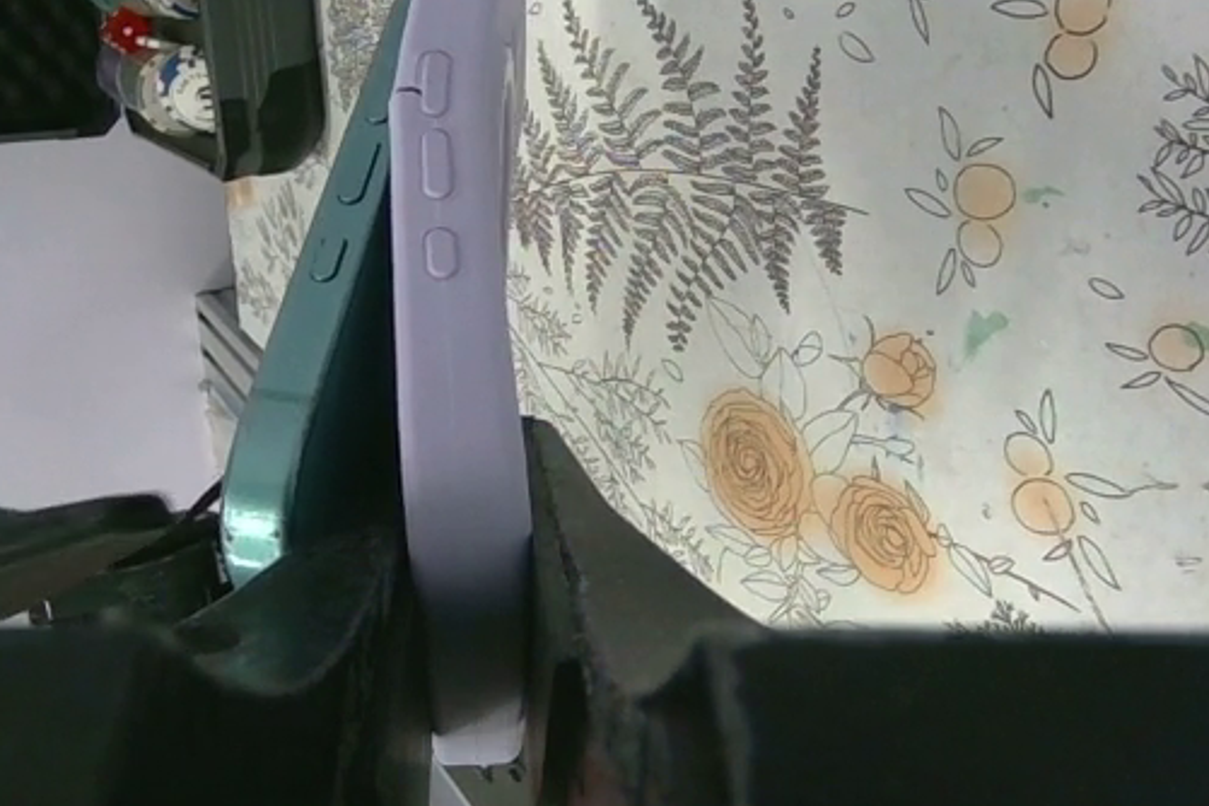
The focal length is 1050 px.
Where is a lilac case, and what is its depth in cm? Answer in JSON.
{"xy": [457, 109], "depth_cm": 12.3}
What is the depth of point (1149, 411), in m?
0.176
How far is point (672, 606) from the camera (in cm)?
8.1
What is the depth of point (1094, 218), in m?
0.178
